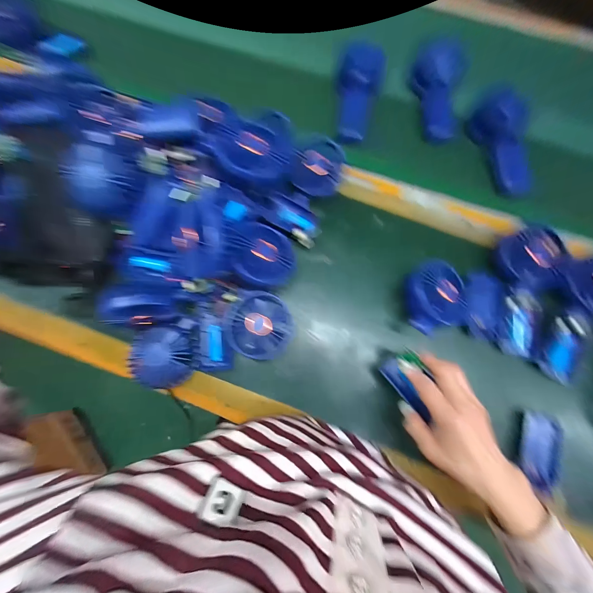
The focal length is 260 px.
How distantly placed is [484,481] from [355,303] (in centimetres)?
23.9

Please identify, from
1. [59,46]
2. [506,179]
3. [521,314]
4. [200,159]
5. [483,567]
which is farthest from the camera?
[59,46]

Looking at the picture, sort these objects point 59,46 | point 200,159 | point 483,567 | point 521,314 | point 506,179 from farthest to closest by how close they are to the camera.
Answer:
1. point 59,46
2. point 506,179
3. point 521,314
4. point 200,159
5. point 483,567

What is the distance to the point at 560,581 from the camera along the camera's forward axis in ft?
0.711

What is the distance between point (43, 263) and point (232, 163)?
0.291 m

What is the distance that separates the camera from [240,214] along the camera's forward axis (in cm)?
33.4

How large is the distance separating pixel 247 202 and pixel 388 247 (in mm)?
214

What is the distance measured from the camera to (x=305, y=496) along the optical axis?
190 mm

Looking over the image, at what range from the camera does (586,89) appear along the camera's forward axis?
70.1 centimetres

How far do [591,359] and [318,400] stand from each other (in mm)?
383

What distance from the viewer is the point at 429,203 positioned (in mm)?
446

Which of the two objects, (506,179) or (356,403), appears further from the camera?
(506,179)

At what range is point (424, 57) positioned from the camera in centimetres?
46.8

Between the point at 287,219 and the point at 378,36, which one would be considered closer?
the point at 287,219

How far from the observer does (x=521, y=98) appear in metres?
0.415

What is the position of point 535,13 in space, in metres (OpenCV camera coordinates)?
(0.715, -0.844, 0.769)

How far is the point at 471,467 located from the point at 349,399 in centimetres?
15.6

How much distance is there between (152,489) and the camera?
0.517ft

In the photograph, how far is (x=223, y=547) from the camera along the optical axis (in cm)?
13.6

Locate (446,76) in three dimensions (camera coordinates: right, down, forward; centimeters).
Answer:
(26.2, -38.5, 45.0)

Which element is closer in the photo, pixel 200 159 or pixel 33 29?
pixel 200 159

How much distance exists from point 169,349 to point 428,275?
34.9 cm

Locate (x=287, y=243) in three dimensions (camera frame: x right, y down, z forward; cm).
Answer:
(-1.3, -7.4, 36.0)
